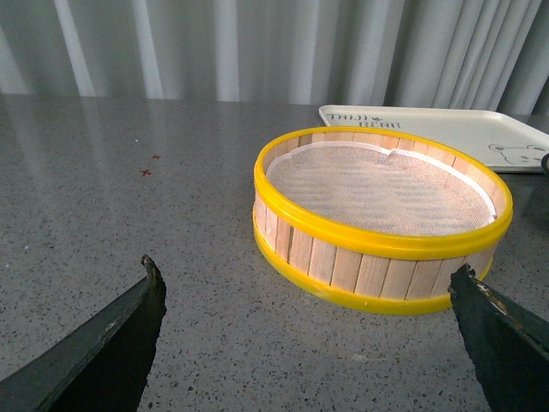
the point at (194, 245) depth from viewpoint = 30 centimetres.
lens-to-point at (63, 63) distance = 68 centimetres.
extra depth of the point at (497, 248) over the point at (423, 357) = 11 centimetres.
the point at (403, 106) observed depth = 74 centimetres.
